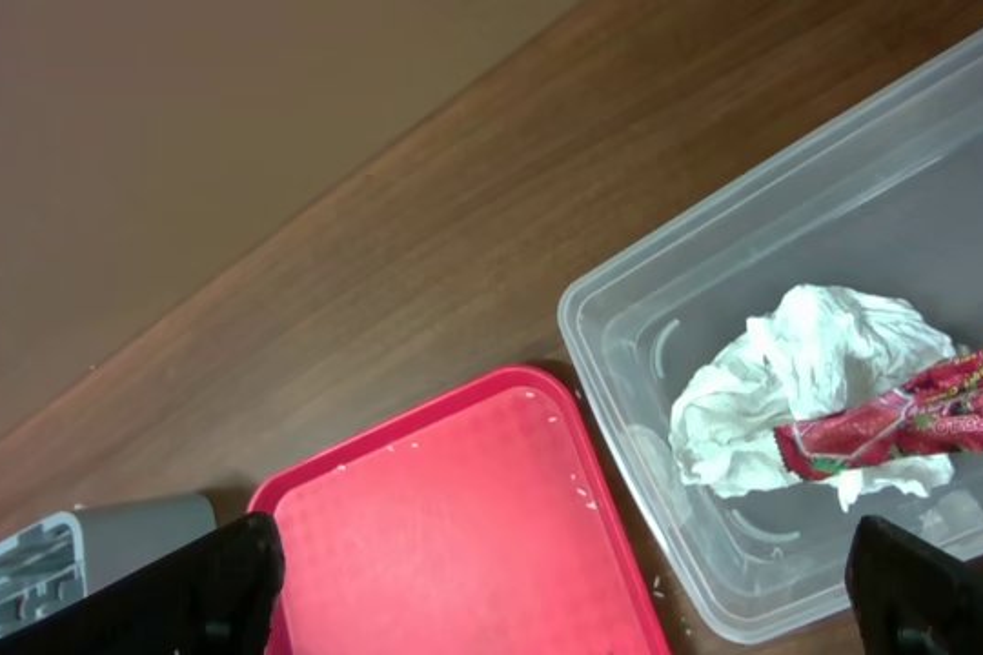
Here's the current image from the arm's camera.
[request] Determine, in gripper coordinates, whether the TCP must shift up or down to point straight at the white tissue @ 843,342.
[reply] Down
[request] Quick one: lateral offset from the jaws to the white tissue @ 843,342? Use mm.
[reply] Right by 150 millimeters
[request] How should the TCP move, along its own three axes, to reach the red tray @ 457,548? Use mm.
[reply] Left by 76 millimeters, down by 242 millimeters, forward by 238 millimeters
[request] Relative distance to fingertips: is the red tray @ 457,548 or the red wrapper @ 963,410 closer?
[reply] The red wrapper
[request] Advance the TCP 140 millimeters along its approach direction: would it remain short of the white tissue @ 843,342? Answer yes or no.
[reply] Yes
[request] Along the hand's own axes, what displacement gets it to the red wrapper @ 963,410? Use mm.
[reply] Right by 199 millimeters, down by 89 millimeters, forward by 179 millimeters
